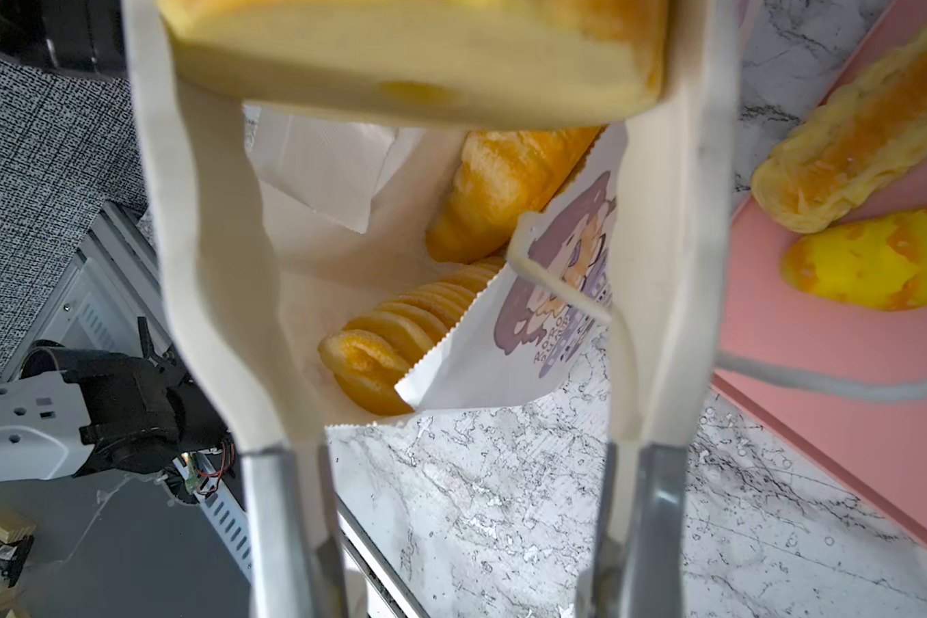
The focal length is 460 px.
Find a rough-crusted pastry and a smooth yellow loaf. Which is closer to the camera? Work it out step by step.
Rough-crusted pastry: at (917, 98), depth ≈ 28.5 cm
Smooth yellow loaf: at (502, 41), depth ≈ 6.6 cm
Comparison: 6.6 < 28.5
Answer: smooth yellow loaf
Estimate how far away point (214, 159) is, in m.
0.070
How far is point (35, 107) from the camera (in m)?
0.481
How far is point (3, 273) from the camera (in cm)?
55.6
